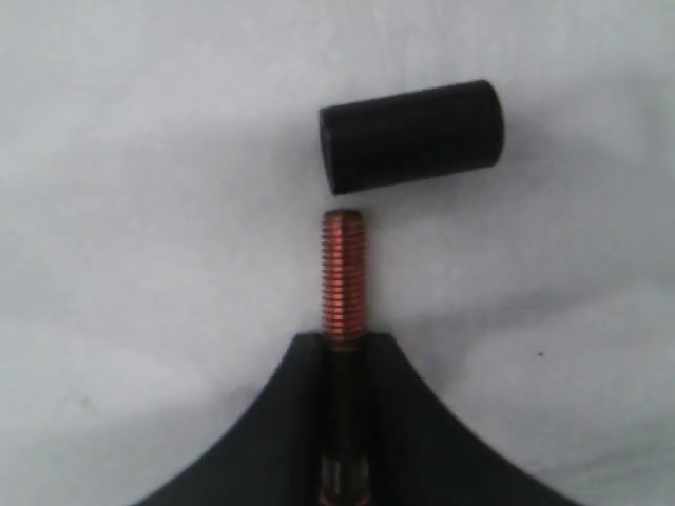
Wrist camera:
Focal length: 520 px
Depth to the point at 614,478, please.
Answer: approximately 6 inches
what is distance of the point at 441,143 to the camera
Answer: approximately 4 inches
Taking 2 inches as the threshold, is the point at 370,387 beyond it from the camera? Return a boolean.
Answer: true
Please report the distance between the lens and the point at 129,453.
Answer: approximately 5 inches
